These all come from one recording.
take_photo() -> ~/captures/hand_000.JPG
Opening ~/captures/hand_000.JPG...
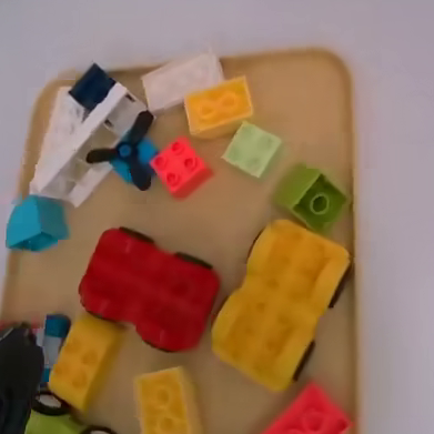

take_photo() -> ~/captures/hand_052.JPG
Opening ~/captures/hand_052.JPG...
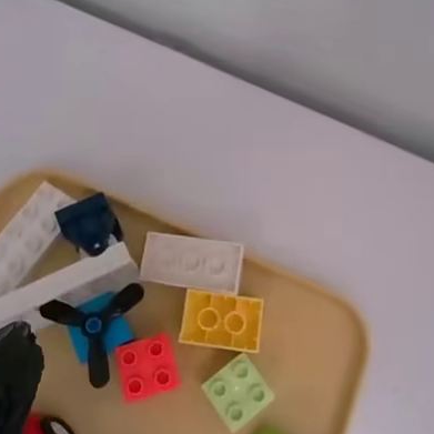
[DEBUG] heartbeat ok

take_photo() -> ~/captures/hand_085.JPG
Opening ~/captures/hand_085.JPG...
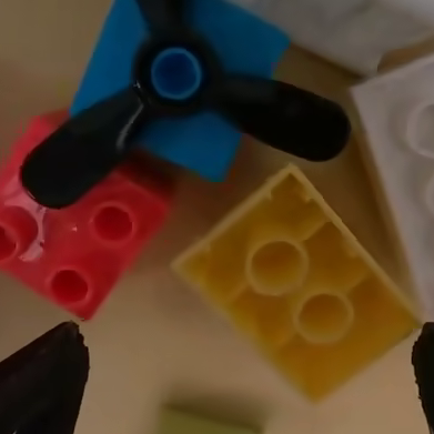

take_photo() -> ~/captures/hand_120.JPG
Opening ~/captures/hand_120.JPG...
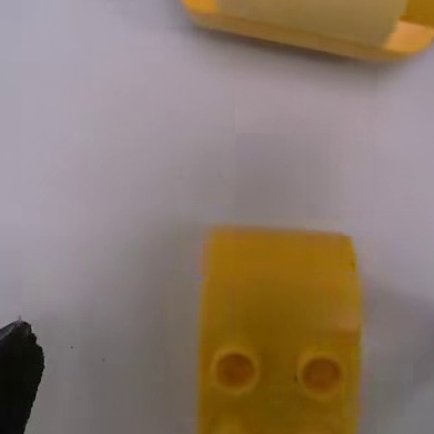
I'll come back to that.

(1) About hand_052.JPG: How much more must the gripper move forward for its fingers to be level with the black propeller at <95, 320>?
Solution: 12.7 cm
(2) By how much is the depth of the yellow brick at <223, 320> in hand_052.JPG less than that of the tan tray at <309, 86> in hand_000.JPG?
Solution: 5.4 cm
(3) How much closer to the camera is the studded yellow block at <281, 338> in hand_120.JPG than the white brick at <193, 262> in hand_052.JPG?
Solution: 20.2 cm
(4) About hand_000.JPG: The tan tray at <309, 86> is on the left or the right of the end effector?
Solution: right
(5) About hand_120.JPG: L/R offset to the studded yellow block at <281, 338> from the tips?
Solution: right 0.6 cm
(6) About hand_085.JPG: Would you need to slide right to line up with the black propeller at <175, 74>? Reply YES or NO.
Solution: NO
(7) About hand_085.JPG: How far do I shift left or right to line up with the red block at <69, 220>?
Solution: left 3.6 cm
